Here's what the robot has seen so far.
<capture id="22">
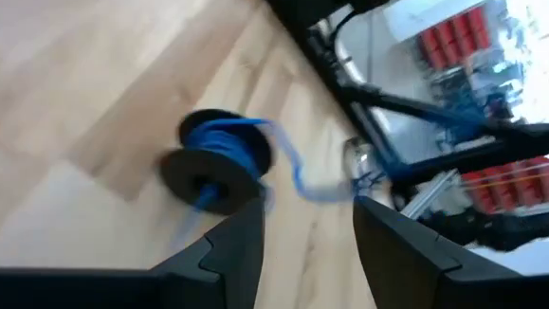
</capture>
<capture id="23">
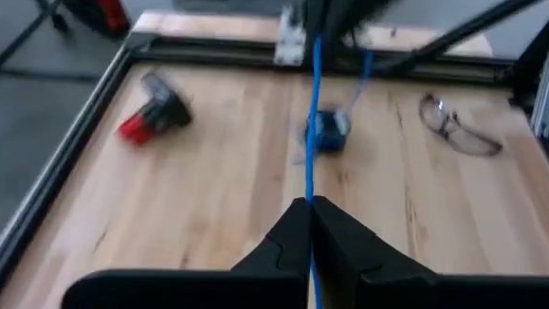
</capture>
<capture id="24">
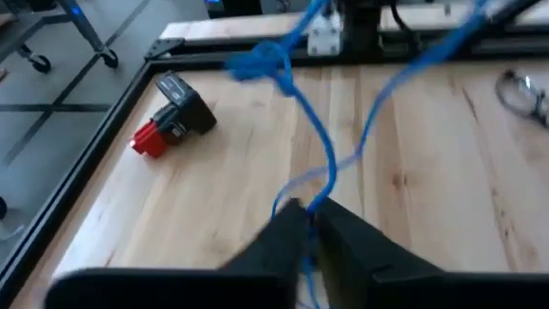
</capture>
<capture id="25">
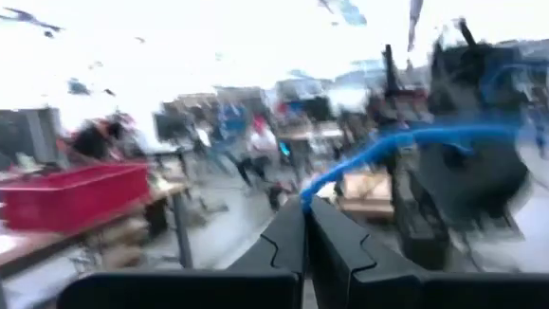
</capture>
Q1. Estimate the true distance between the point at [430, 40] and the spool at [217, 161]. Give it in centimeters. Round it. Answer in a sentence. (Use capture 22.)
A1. The straight-line distance between the point at [430, 40] and the spool at [217, 161] is 579 centimeters.

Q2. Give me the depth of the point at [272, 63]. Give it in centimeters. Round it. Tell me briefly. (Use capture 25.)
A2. The point at [272, 63] is at a depth of 487 centimeters.

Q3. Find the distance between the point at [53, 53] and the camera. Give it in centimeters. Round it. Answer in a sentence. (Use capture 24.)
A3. The range from the camera to the point at [53, 53] is 237 centimeters.

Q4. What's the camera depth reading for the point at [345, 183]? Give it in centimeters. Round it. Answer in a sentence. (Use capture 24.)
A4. Relative to the camera, the point at [345, 183] sits at a depth of 35 centimeters.

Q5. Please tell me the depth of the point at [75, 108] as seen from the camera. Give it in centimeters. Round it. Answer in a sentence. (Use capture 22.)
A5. Seen from the camera, the point at [75, 108] lies at a depth of 17 centimeters.

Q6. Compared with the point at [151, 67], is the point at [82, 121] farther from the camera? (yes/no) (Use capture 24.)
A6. Yes

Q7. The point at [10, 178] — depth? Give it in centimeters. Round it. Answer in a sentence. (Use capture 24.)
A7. The point at [10, 178] lies at roughly 158 centimeters from the camera.

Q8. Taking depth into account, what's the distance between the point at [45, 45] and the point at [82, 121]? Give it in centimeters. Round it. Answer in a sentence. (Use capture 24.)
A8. In the real scene, the point at [45, 45] and the point at [82, 121] are separated by 122 centimeters, point to point.

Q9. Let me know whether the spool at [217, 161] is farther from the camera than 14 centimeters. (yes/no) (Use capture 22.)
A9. Yes

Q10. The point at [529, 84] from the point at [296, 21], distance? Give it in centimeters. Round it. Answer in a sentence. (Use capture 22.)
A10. The 3D distance between the point at [529, 84] and the point at [296, 21] comes to 515 centimeters.

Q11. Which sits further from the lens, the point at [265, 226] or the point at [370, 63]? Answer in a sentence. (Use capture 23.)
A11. Ranking the point at [370, 63] and the point at [265, 226] by depth, the farther comes out as the point at [370, 63].

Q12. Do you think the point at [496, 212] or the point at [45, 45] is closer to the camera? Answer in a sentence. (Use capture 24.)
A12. Depth-wise, of the point at [496, 212] and the point at [45, 45], the nearer is the point at [496, 212].

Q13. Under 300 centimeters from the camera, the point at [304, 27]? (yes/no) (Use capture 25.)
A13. No

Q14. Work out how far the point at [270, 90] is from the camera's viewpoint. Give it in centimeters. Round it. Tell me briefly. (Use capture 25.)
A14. The depth of the point at [270, 90] is 497 centimeters.

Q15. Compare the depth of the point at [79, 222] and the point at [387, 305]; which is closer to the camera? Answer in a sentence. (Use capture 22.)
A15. Of the point at [79, 222] and the point at [387, 305], nearest the camera position is the point at [387, 305].

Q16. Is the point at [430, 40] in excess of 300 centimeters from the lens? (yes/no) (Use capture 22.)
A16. Yes

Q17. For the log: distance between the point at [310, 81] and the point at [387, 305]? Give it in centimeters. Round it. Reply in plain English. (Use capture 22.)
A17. Straight-line distance, the point at [310, 81] to the point at [387, 305]: 39 centimeters.

